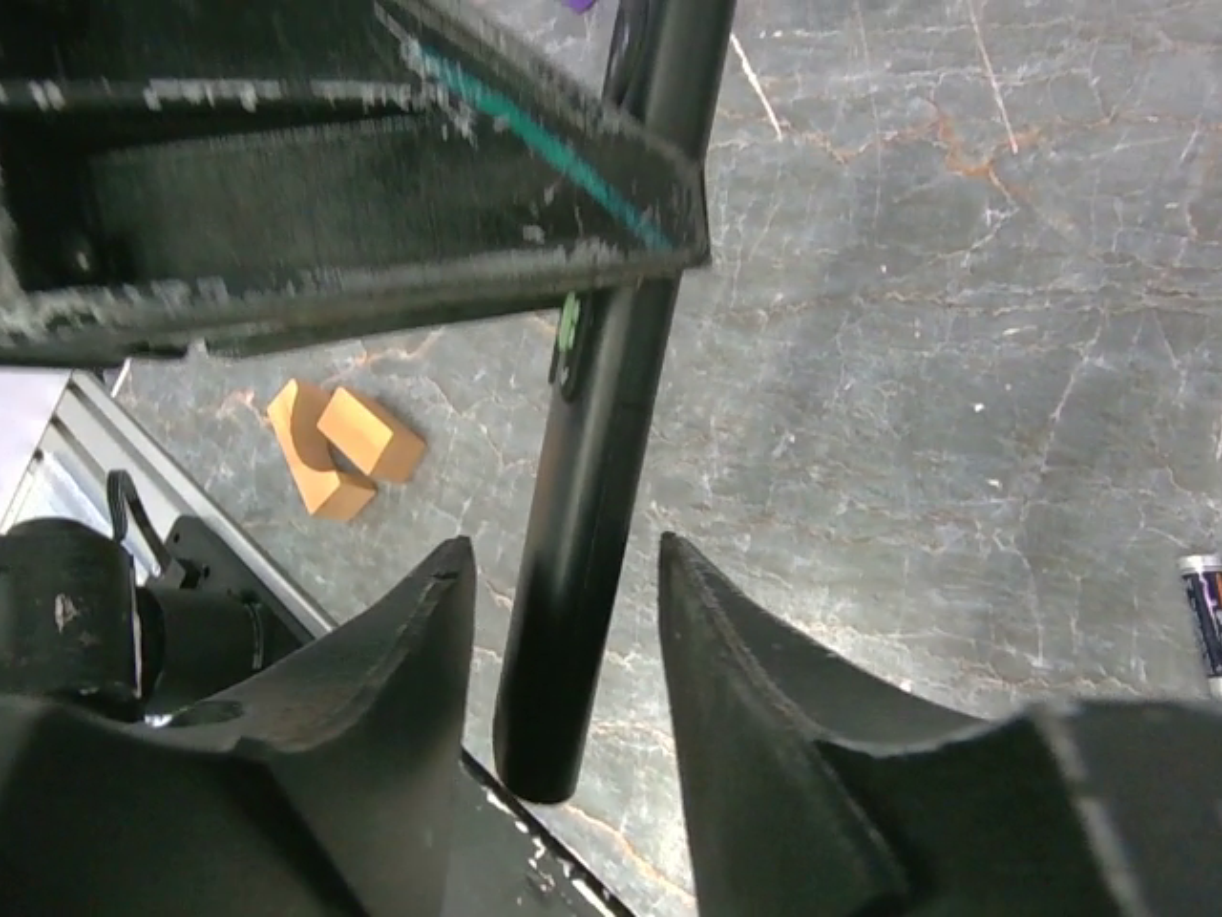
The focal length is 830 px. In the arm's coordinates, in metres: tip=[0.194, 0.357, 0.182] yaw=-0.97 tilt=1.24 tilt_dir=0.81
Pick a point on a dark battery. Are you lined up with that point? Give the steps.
Dark battery: at (1209, 593)
Spot straight below the gripper: (830, 628)
Offset right in the picture ≈ 0.107 m
Offset up in the picture ≈ 0.002 m
Picture right, in the arm's axes = (cos(yaw), sin(yaw)) = (cos(-0.97), sin(-0.97)) = (0.565, -0.825)
Picture up, in the arm's axes = (-sin(yaw), cos(yaw)) = (0.825, 0.565)
Move = offset right * picture right + offset up * picture up = 0.107 * (0.565, -0.825) + 0.002 * (0.825, 0.565) = (0.062, -0.087) m
Target = tip + move = (0.194, 0.357) + (0.062, -0.087) = (0.256, 0.270) m
Length of the move = sqrt(0.062^2 + (-0.087)^2) = 0.107 m
Lined up (within 0.02 m)? 0.107 >= 0.02, so no
